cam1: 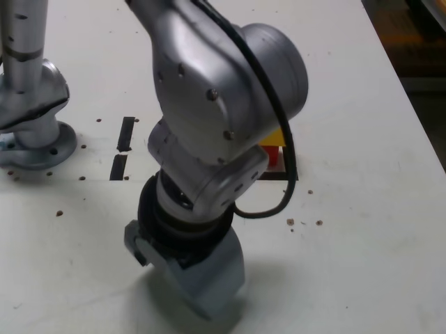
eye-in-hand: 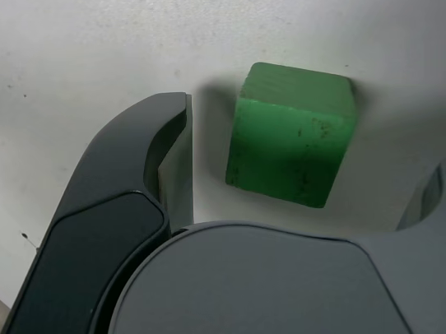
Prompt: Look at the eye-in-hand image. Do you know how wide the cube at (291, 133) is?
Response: ~3.6 cm.

